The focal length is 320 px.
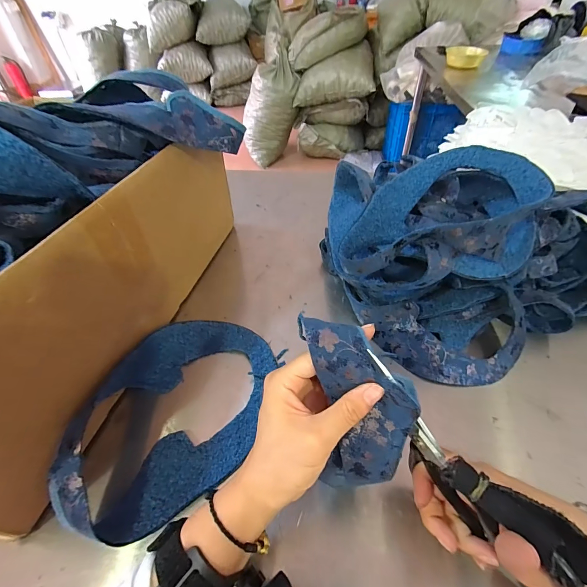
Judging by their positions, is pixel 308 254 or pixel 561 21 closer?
pixel 308 254

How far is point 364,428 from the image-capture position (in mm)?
226

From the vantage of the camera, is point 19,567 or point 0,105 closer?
point 19,567

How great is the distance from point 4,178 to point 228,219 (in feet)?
1.123

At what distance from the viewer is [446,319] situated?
0.407 metres

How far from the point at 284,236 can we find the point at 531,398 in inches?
17.09

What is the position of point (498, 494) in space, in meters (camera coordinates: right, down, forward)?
(0.122, 0.120, 0.191)

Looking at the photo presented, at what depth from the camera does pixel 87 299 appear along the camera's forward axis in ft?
0.976

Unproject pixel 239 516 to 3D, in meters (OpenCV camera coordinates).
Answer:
(-0.035, 0.147, 0.211)

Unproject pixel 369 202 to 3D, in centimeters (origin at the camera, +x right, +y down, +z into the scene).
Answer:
(9.8, -11.8, 41.4)

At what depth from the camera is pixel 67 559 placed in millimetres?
274

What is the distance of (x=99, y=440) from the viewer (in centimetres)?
34.9

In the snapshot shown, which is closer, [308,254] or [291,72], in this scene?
[308,254]

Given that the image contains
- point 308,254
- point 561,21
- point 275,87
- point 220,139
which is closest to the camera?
point 220,139

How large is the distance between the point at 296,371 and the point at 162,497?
19.3 centimetres

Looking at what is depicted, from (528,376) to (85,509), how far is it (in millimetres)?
479

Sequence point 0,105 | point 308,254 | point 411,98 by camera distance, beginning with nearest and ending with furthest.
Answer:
point 0,105, point 308,254, point 411,98

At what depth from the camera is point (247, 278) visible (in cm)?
51.8

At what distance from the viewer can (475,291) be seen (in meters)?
0.409

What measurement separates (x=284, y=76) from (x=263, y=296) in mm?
2573

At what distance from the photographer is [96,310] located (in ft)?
1.017

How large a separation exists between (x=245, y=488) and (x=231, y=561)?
4.3 cm

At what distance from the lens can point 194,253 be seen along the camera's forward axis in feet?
1.596
